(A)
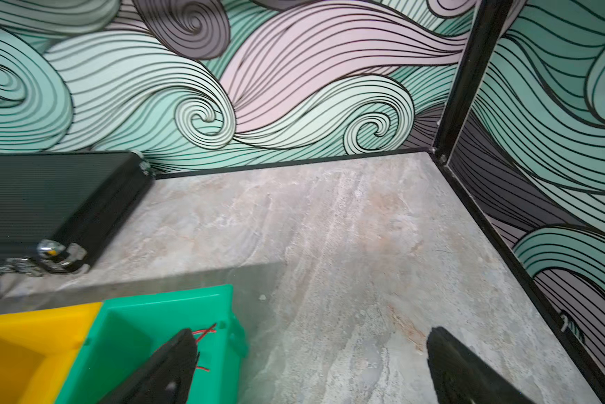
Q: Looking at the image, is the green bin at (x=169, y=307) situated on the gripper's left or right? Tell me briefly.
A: Left, as far as I can tell.
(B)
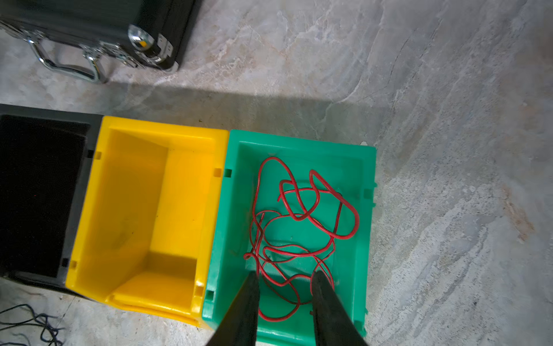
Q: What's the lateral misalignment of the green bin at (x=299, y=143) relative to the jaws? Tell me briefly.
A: 1.4 cm to the right, roughly.
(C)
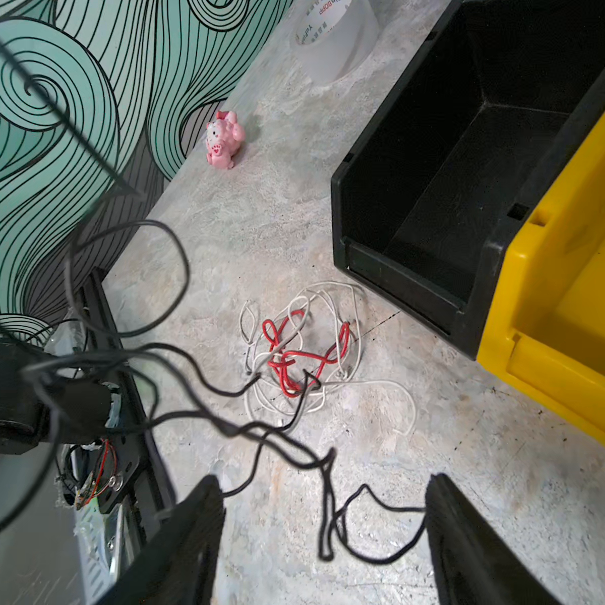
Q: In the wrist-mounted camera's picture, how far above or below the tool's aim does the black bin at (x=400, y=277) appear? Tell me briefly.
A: 0.3 cm up in the wrist view.
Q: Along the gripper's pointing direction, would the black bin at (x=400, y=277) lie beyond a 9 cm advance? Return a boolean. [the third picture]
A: True
